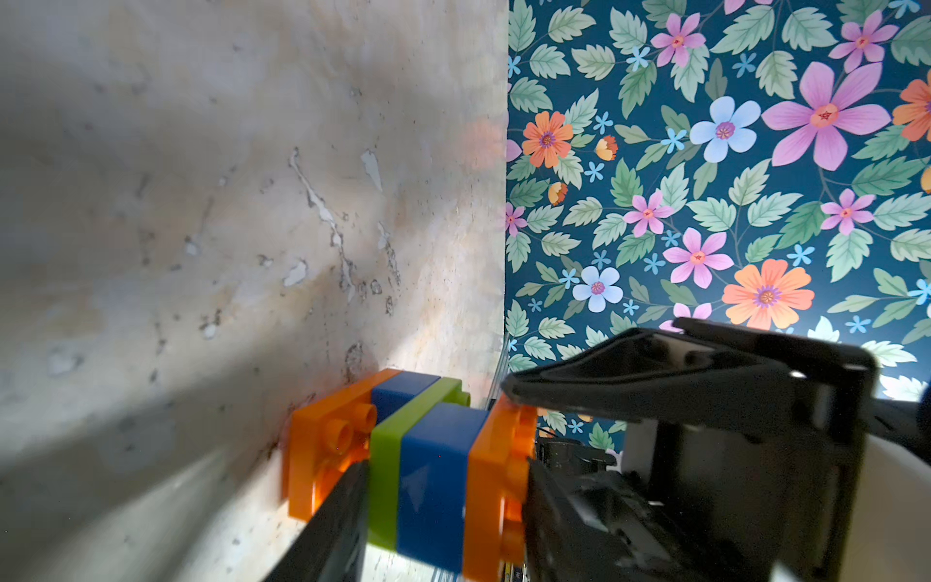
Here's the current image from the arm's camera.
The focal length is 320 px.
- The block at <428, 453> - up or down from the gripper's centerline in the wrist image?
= up
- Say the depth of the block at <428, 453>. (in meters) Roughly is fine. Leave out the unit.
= 0.09
